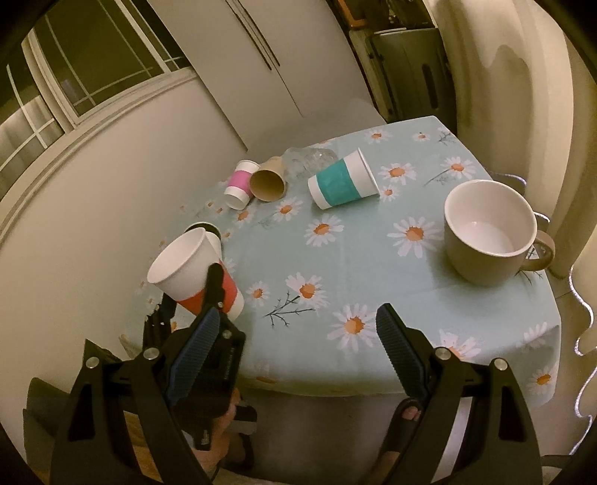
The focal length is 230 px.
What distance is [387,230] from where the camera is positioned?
0.908 feet

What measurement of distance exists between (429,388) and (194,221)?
60.1 cm

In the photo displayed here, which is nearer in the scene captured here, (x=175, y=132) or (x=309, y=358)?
(x=309, y=358)

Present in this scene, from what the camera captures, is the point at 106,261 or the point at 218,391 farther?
the point at 106,261

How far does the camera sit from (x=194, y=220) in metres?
0.565

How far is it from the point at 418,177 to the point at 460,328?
0.783 ft

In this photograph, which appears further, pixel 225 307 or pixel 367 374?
pixel 225 307

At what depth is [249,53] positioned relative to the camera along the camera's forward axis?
1053mm

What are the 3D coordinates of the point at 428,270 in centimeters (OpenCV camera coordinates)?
(14.3, 2.4, 21.7)

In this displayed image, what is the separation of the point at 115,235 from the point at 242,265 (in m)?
0.716

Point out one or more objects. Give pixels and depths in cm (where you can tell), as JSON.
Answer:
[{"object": "teal-banded cup", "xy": [341, 185], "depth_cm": 30.1}, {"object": "clear plastic cup", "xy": [306, 160]}, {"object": "pink-banded cup", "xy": [241, 183], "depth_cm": 44.5}, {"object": "brown cup", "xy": [269, 183], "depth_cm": 43.8}, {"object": "daisy tablecloth", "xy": [355, 261], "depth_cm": 27.1}, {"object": "beige mug", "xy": [489, 231], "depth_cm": 18.6}]

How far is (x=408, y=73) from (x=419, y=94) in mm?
111

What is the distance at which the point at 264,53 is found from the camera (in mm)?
1058

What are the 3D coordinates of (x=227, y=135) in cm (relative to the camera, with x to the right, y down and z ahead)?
(-50.1, -82.1, 148.2)

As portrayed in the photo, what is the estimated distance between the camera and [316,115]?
78.8 cm

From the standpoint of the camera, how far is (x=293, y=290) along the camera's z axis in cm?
28.6

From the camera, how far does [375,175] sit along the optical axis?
0.355 m

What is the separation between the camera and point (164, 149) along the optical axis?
3.181 feet
